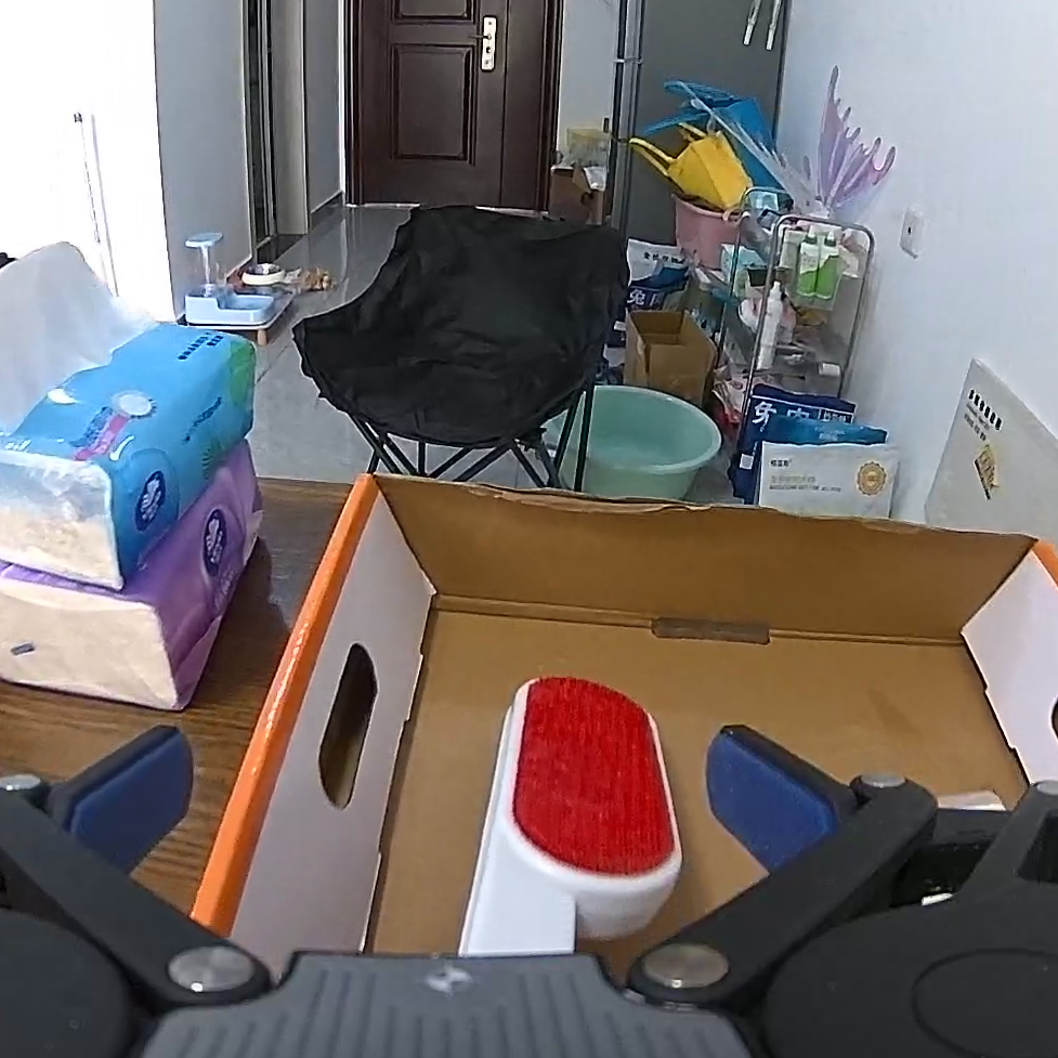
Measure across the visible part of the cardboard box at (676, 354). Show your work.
Real size ~ 23.7 cm
Edges: (626, 341), (712, 364)
Size in the image = sqrt((712 - 626)**2 + (364 - 341)**2) = 89 px
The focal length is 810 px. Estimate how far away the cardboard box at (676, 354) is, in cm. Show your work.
Distance from the camera = focal length * real size / size in the image = 810 * 23.7 / 89 = 215.7 cm
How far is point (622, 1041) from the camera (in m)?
0.050
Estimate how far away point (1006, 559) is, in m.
0.325
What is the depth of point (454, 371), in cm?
148.4
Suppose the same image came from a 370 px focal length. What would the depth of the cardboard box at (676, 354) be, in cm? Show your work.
Distance from the camera = focal length * real size / size in the image = 370 * 23.7 / 89 = 98.5 cm
